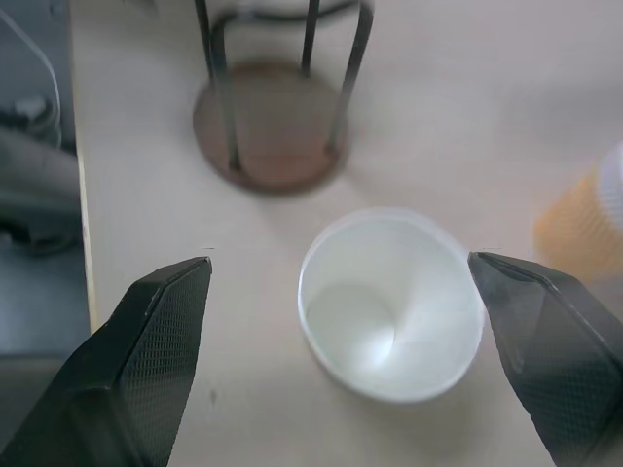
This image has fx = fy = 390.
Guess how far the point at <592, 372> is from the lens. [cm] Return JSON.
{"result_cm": 6.1}

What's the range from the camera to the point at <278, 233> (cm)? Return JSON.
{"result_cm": 24.6}

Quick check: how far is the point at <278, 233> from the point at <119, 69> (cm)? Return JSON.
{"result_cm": 17.1}

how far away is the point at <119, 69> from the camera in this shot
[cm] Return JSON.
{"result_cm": 27.7}

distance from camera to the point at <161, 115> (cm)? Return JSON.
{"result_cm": 26.7}

